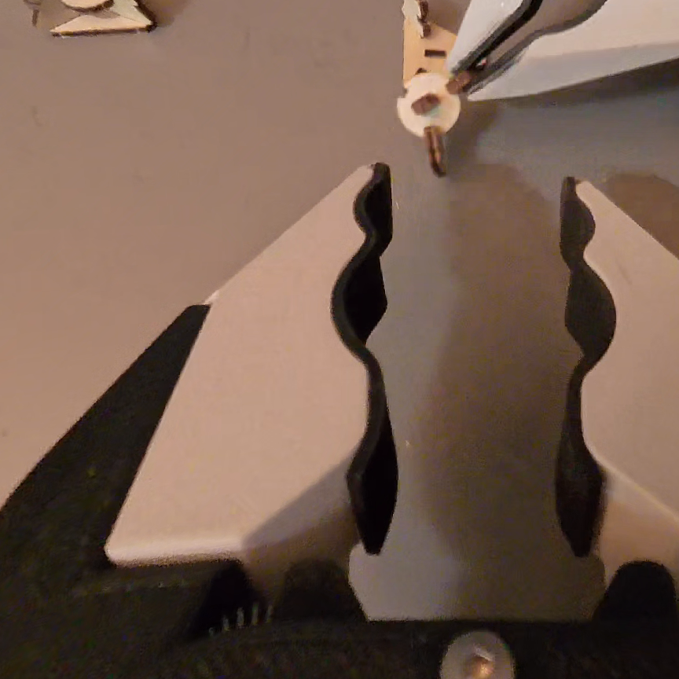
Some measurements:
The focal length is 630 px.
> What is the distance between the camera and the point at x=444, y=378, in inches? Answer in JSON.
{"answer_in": 6.7}
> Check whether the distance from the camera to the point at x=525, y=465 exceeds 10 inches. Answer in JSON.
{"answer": false}
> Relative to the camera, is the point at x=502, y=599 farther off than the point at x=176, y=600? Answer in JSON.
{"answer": true}
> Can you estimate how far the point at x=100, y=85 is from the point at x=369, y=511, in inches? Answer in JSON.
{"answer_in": 6.6}
